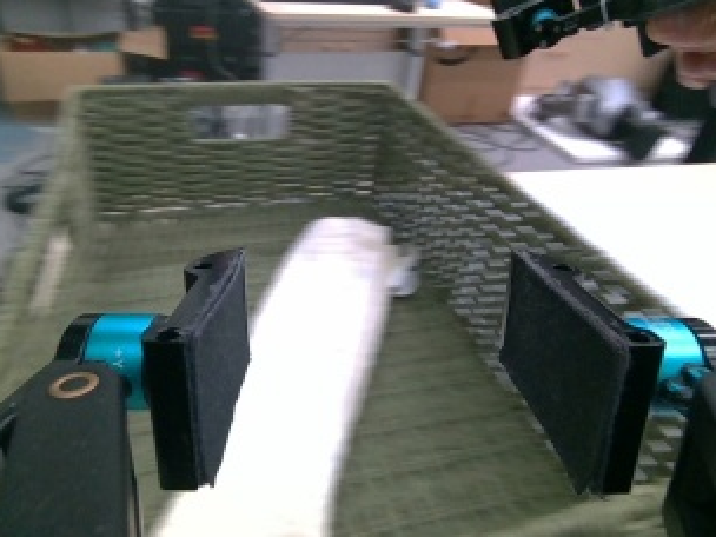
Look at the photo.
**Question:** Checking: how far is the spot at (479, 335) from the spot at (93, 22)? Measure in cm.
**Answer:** About 295.4cm.

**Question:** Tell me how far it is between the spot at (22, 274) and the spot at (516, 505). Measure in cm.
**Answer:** Somewhere around 25.5cm.

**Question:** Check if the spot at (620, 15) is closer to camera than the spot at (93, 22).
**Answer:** Yes.

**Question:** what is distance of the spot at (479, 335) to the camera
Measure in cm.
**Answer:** Looks like 35.2cm.

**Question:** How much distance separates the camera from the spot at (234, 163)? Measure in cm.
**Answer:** 44.5cm from the camera.

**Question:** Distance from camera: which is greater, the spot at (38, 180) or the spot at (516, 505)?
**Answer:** Farther: the spot at (38, 180)

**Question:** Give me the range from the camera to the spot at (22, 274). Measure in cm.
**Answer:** Maybe 19.6cm.

